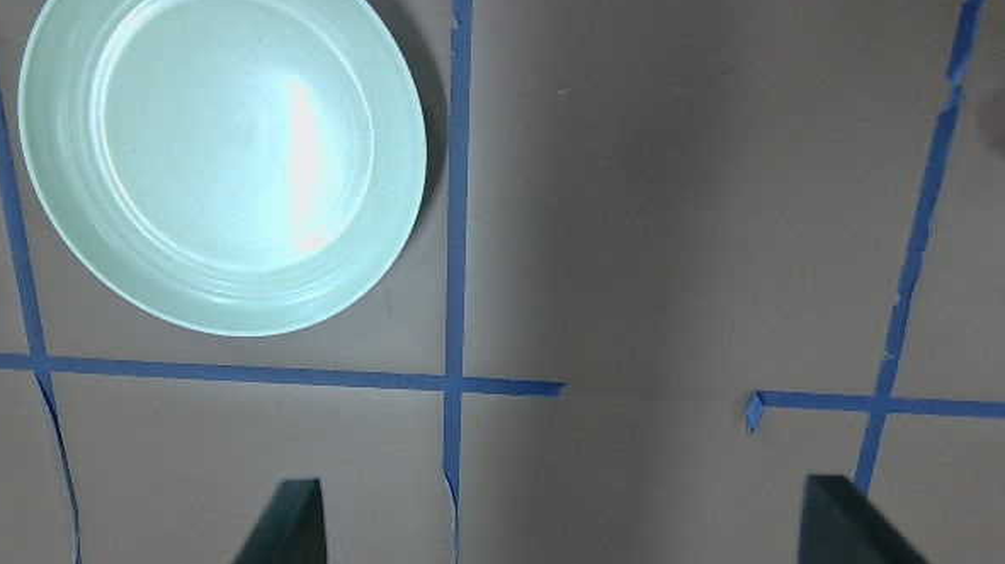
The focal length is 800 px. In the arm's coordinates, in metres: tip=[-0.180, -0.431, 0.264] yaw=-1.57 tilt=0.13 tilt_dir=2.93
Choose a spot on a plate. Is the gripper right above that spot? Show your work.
Plate: at (220, 111)
Spot straight below the gripper: (548, 210)
Offset right in the picture ≈ -0.162 m
Offset up in the picture ≈ 0.054 m
Picture right, in the arm's axes = (cos(yaw), sin(yaw)) = (cos(-1.57), sin(-1.57)) = (0.001, -1.000)
Picture up, in the arm's axes = (-sin(yaw), cos(yaw)) = (1.000, 0.001)
Move = offset right × picture right + offset up × picture up = -0.162 × (0.001, -1.000) + 0.054 × (1.000, 0.001) = (0.054, 0.162) m
New position = tip + move = (-0.180, -0.431) + (0.054, 0.162) = (-0.126, -0.269) m
Length of the move = √(0.054² + 0.162²) = 0.171 m
Lined up (within 0.02 m)? 0.171 ≥ 0.02, so no
